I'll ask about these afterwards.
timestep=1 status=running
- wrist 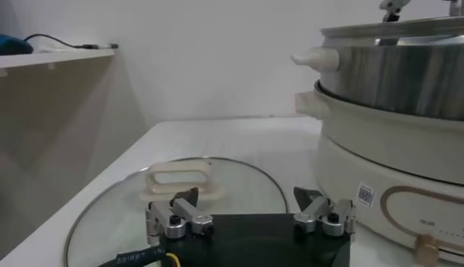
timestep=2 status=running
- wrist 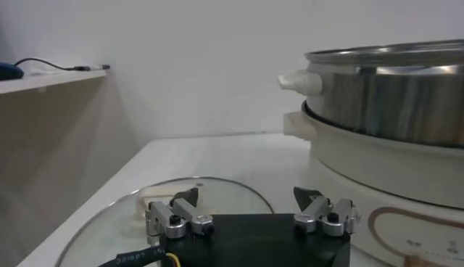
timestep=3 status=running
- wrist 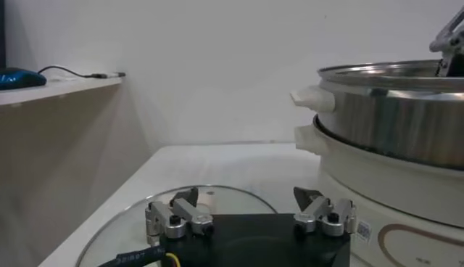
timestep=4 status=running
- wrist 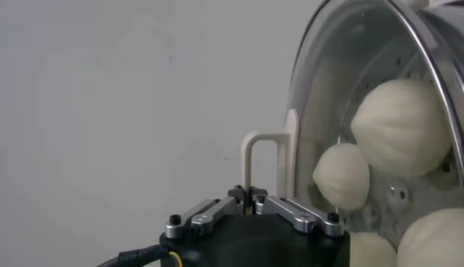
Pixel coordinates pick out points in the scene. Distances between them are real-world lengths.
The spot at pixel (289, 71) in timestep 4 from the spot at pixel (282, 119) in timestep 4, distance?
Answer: 10.7 centimetres
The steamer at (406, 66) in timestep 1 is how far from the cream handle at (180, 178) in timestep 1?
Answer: Around 30.3 centimetres.
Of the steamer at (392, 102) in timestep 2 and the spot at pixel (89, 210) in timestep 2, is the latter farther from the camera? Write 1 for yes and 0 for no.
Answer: 1
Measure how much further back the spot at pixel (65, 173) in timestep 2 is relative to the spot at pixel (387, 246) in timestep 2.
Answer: 55.7 centimetres behind.
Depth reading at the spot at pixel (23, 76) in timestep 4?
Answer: Around 53.7 centimetres.
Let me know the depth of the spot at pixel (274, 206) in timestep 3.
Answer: The camera is 40.6 centimetres from the spot at pixel (274, 206) in timestep 3.
